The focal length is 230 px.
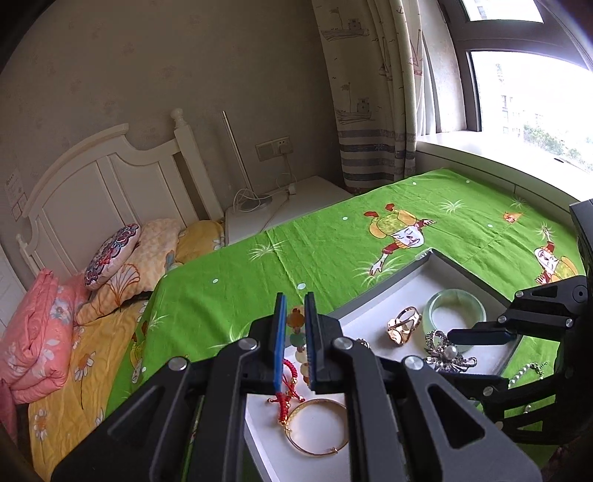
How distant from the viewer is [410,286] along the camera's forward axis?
0.862 feet

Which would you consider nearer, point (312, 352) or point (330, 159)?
point (312, 352)

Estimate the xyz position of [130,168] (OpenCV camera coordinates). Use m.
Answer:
(-0.791, -0.364, 0.840)

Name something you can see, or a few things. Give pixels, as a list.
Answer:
- window (537, 104)

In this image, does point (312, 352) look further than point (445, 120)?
No

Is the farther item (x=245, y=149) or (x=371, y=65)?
(x=245, y=149)

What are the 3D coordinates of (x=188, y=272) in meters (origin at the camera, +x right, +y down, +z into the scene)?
(-0.220, 0.057, 0.430)

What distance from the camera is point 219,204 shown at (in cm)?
108.5

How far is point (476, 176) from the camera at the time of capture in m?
0.458

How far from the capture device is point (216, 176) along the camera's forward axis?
1030mm

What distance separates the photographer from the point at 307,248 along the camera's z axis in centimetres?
39.7

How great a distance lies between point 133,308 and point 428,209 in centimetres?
93.0

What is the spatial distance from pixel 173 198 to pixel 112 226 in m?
0.403

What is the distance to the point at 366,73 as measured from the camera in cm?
66.5

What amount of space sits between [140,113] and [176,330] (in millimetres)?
1045

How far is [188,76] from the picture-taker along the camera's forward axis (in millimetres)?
766

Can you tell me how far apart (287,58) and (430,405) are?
1.255 metres

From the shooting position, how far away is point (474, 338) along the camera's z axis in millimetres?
125
